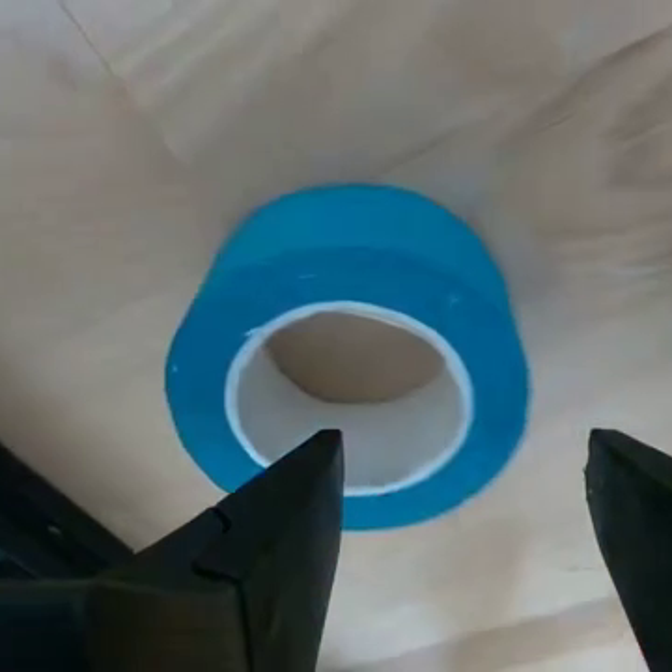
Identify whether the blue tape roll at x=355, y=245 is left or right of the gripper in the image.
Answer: left
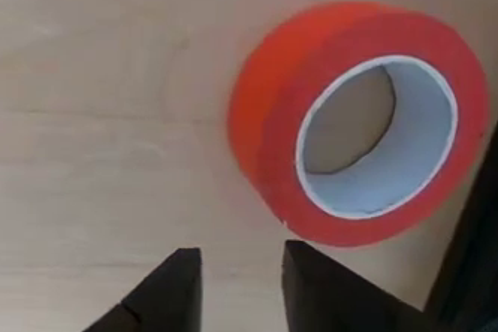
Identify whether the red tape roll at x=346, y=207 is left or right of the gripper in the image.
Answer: right
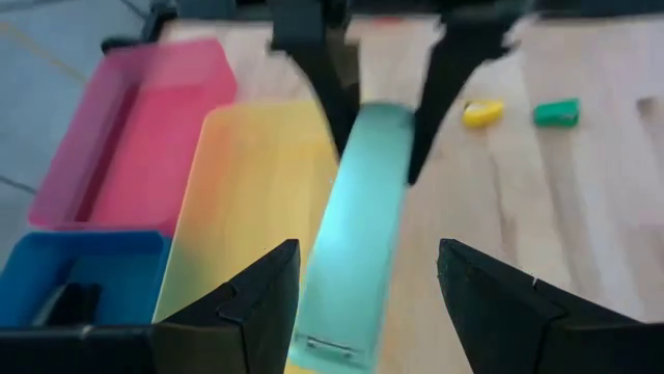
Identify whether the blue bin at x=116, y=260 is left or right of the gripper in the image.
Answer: left
